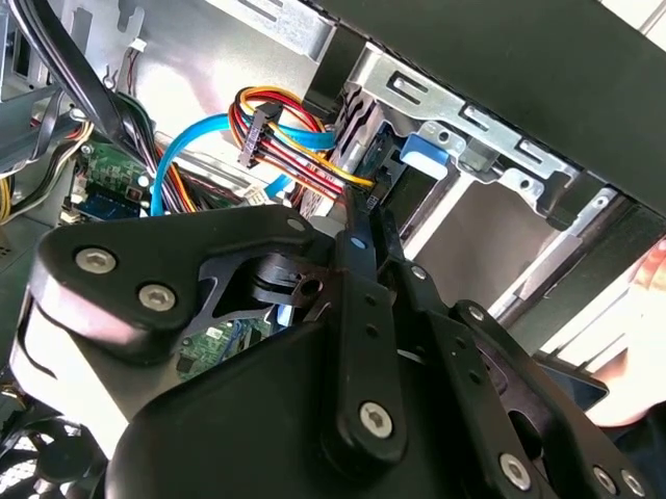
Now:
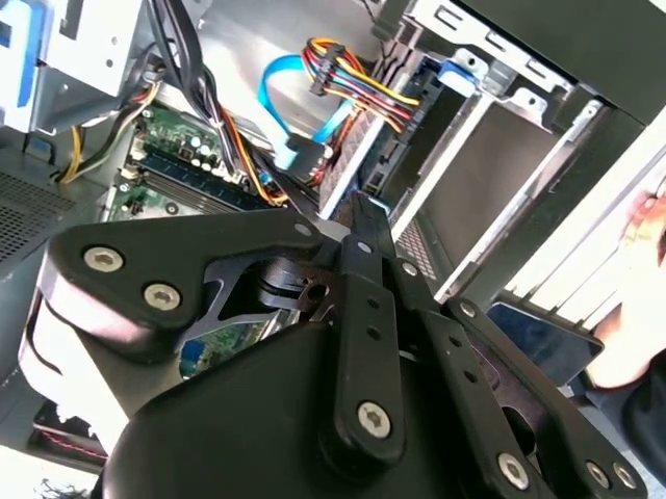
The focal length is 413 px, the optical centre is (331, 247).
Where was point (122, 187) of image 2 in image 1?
hidden
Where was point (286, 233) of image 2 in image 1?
on the gripper
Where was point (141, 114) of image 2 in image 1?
[79, 151]
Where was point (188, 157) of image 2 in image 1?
[137, 198]
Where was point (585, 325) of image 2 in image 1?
[588, 368]
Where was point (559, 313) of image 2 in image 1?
[560, 356]
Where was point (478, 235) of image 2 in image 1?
hidden
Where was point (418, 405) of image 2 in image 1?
on the gripper
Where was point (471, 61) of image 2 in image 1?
[444, 136]
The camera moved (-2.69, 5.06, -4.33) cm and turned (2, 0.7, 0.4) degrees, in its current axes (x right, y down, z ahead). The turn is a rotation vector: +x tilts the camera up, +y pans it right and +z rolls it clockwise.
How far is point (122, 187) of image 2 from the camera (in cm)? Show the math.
Same point in image 1: hidden, so can't triangulate
Estimated depth ≈ 36.2 cm
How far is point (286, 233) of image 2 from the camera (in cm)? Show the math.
Same point in image 1: it moves with the camera, so can't triangulate
Estimated depth ≈ 10.9 cm
